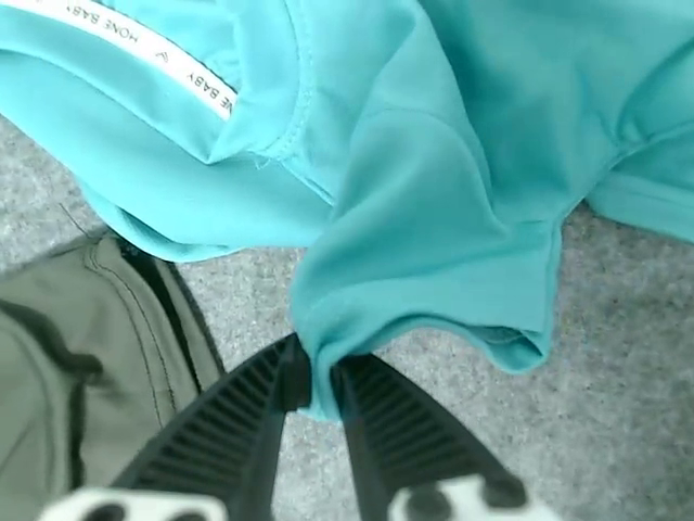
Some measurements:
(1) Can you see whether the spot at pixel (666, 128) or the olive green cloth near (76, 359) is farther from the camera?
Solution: That's the olive green cloth near (76, 359).
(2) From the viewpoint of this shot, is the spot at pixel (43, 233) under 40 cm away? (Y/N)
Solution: Y
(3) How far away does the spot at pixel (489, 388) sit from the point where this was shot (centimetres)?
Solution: Roughly 20.3 cm from the viewpoint.
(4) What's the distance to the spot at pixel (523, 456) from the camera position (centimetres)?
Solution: 20.7 cm or so.
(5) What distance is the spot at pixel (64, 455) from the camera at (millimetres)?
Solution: The spot at pixel (64, 455) sits about 205 mm away.
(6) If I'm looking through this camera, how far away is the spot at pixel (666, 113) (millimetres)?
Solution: 156 mm, roughly.
